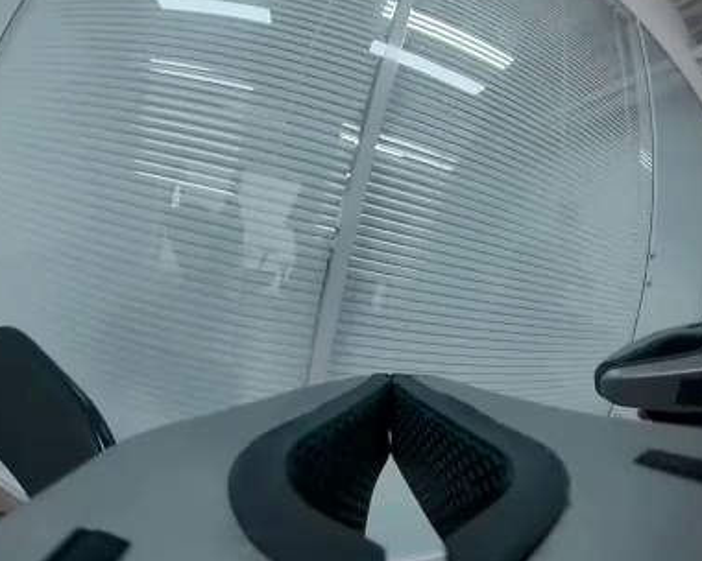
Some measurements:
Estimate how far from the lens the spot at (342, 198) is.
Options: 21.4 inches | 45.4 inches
21.4 inches
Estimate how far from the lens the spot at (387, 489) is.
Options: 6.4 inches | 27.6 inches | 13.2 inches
27.6 inches
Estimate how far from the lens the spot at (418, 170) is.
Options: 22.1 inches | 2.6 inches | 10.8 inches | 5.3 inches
22.1 inches
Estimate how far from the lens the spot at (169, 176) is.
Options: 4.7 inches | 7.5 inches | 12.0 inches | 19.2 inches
19.2 inches
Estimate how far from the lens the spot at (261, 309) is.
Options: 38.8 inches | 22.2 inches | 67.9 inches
22.2 inches
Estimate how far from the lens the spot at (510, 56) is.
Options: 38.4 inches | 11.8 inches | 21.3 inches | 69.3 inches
21.3 inches
